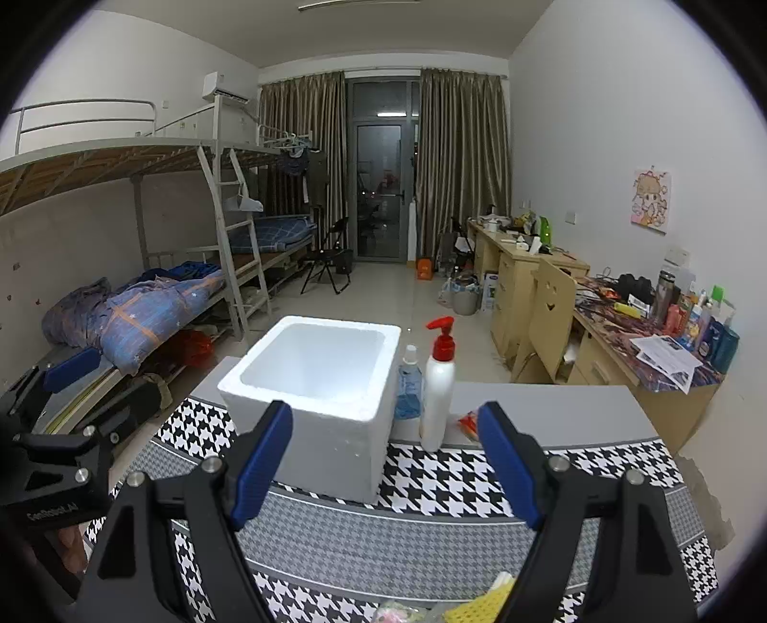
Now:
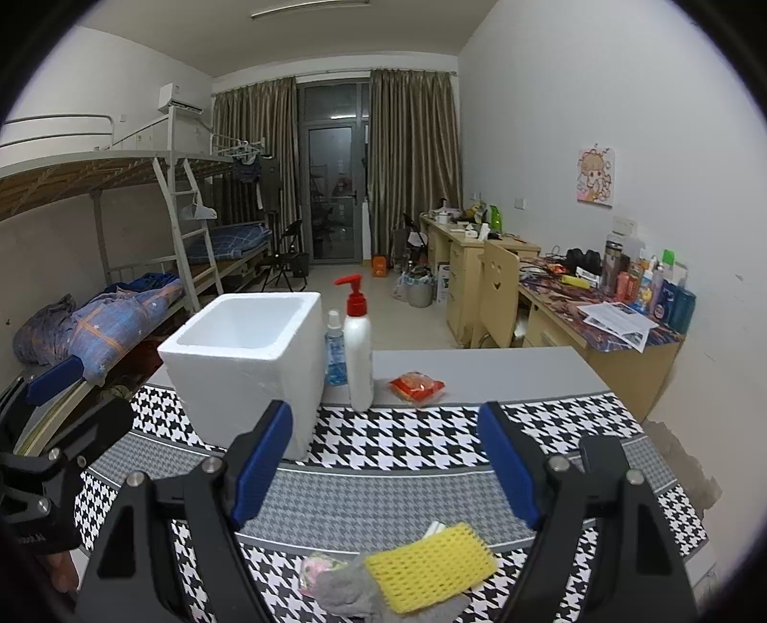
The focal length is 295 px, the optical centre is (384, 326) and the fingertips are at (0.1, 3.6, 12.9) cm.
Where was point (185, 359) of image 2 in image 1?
[252, 402]
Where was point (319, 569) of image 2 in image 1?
[394, 619]
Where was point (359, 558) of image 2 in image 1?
[436, 610]
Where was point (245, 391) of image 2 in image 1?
[326, 443]
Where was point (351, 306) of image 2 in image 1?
[438, 350]
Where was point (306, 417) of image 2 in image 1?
[378, 458]
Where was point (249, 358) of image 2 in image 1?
[336, 416]
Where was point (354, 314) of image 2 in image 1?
[440, 359]
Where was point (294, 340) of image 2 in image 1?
[383, 394]
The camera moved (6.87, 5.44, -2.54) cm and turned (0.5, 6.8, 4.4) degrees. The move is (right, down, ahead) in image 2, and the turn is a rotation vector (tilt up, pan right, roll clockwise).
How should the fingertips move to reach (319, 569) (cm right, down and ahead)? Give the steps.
Match in image 1: (394, 619)
Lens distortion: too large to triangulate
Depth ≈ 19.4 cm
Right of the camera ≈ -5.8 cm
Down from the camera ≈ 22.0 cm
From the fingertips = (right, down, depth) - fingertips = (-5.8, 22.0, 19.4) - (0.1, 3.6, 12.9) = (-5.9, 18.4, 6.5) cm
Would closing now pinch that exact spot? no
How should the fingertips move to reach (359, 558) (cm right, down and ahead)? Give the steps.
Match in image 1: (436, 610)
Lens distortion: too large to triangulate
Depth ≈ 19.9 cm
Right of the camera ≈ -2.1 cm
Down from the camera ≈ 20.4 cm
From the fingertips = (right, down, depth) - fingertips = (-2.1, 20.4, 19.9) - (0.1, 3.6, 12.9) = (-2.2, 16.8, 7.0) cm
Would closing now pinch that exact spot? no
